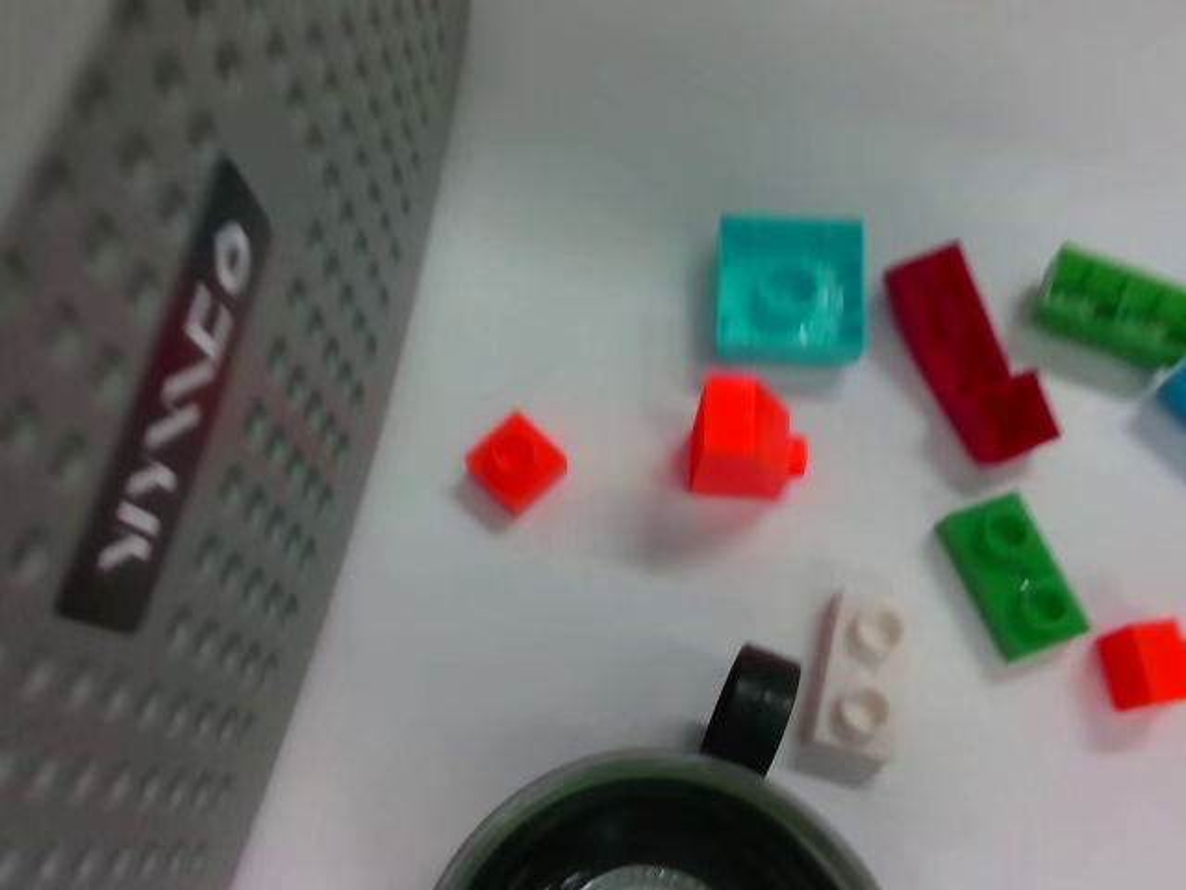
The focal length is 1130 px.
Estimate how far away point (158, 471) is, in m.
0.135
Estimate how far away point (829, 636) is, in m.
0.223
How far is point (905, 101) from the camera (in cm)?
27.0
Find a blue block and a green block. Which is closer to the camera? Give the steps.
Blue block: pixel (788, 273), depth ~ 24.6 cm
Green block: pixel (1014, 583), depth ~ 22.2 cm
Compare the depths: 22.2 < 24.6
Closer: green block
